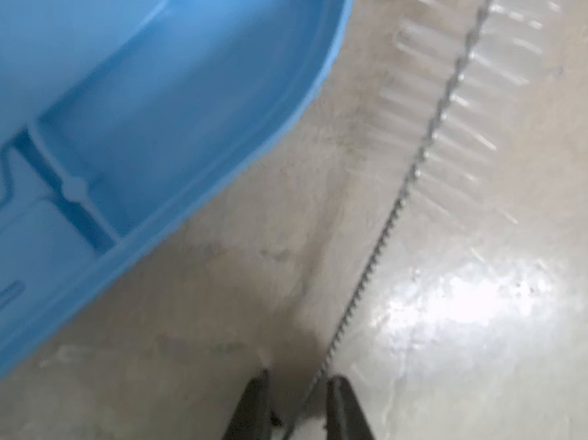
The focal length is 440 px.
Please report the distance between the lens and point 162,188. (Unit: inches) Tell me briefly.

Somewhere near 3.1in.

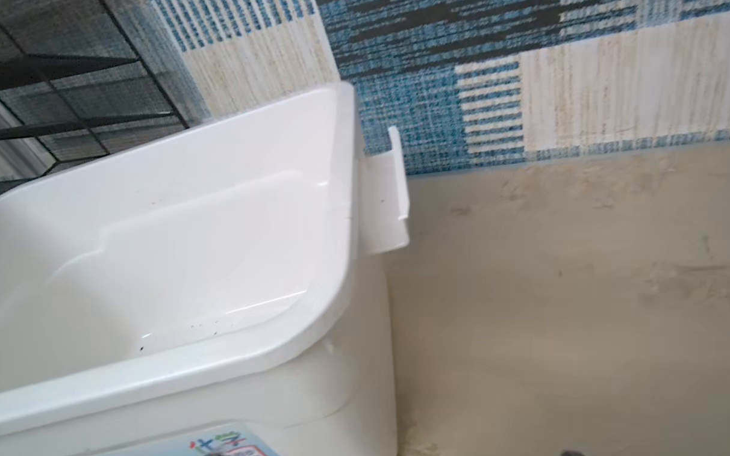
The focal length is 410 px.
Please report the distance between the lens and point 31,284. (Unit: inches) Tell me briefly.

Somewhere near 14.3in.

